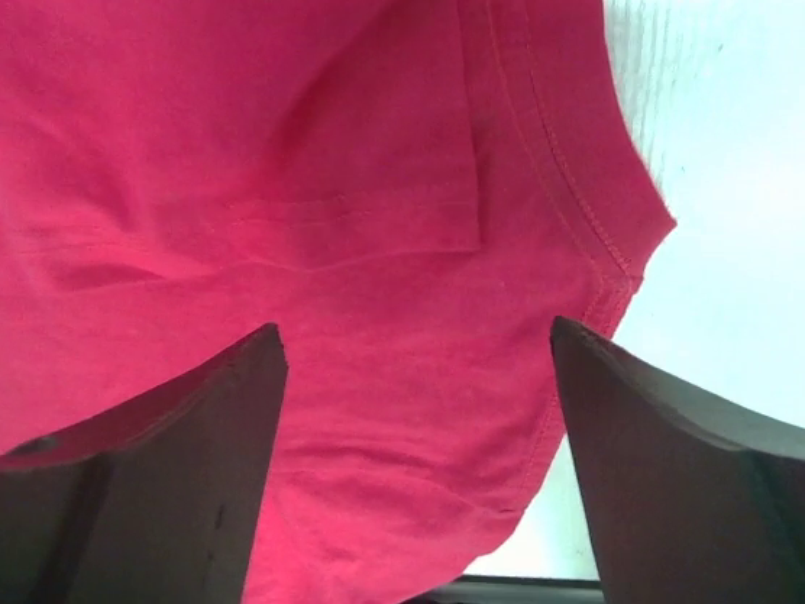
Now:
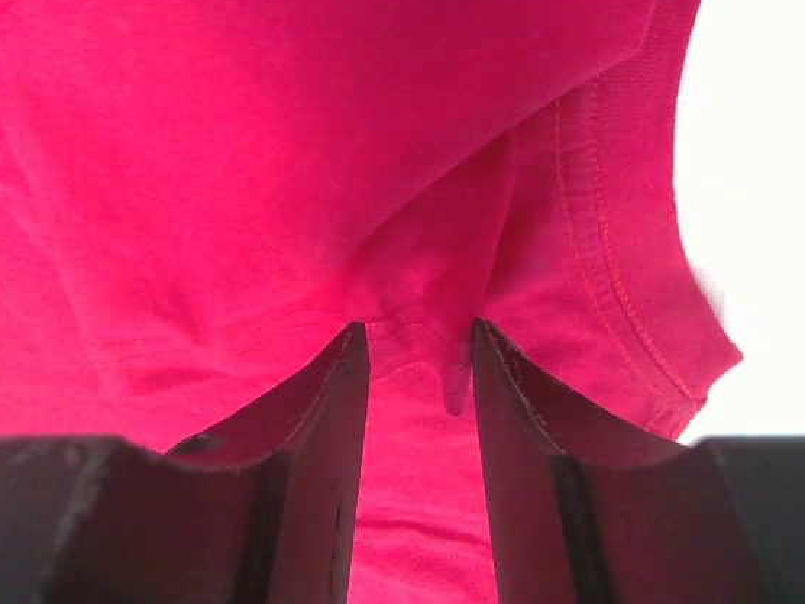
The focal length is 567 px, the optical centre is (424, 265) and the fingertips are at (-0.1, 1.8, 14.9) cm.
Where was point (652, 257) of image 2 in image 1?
[589, 118]
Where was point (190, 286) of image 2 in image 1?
[118, 164]
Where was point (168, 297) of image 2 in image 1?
[95, 177]
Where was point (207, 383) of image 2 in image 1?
[142, 283]
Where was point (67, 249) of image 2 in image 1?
out of view
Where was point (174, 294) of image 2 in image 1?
[101, 173]
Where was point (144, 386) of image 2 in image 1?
[73, 282]
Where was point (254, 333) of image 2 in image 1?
[190, 224]
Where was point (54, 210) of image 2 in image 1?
out of view
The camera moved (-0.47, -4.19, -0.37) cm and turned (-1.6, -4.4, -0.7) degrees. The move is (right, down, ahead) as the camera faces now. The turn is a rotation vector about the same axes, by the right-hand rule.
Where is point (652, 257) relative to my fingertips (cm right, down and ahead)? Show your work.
Same point in image 1: (589, 118)
Lens distortion: small
Corrected for the turn = (589, 118) rotated by (1.6, 4.4, 0.7) degrees = (641, 99)
Disparity in y = 99 − 257 = -158 px
Pixels from centre = 99 − 265 = -166 px
Depth = (focal length × move down − pixels from centre × move ahead) ÷ disparity = (567 × (-4.19) − (-166) × (-0.37)) ÷ (-158) = (-2375.73 − 61.42) ÷ (-158) = -2437.15 ÷ (-158) = 15.4 cm
Right of the camera = (x − centre x) × depth ÷ focal length = (652 − 424) × 15.4 ÷ 567 = 6.2 cm
Down from the camera = (y − centre y) × depth ÷ focal length = (257 − 265) × 15.4 ÷ 567 = -0.2 cm
Offset = (right, down, depth) − fingertips = (6.2, -0.2, 15.4) − (-0.1, 1.8, 14.9) = (6.3, -2.0, 0.5) cm
Between the fingers? no
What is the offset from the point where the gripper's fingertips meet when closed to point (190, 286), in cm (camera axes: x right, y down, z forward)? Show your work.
Same point in image 1: (118, 164)
Lens distortion: small
Corrected for the turn = (118, 164) rotated by (1.6, 4.4, 0.7) degrees = (172, 148)
Disparity in y = 148 − 286 = -138 px
Pixels from centre = 148 − 265 = -117 px
Depth = (focal length × move down − pixels from centre × move ahead) ÷ disparity = (567 × (-4.19) − (-117) × (-0.37)) ÷ (-138) = (-2375.73 − 43.29) ÷ (-138) = -2419.02 ÷ (-138) = 17.5 cm
Right of the camera = (x − centre x) × depth ÷ focal length = (190 − 424) × 17.5 ÷ 567 = -7.2 cm
Down from the camera = (y − centre y) × depth ÷ focal length = (286 − 265) × 17.5 ÷ 567 = 0.6 cm
Offset = (right, down, depth) − fingertips = (-7.2, 0.6, 17.5) − (-0.1, 1.8, 14.9) = (-7.1, -1.2, 2.6) cm
Between the fingers? no
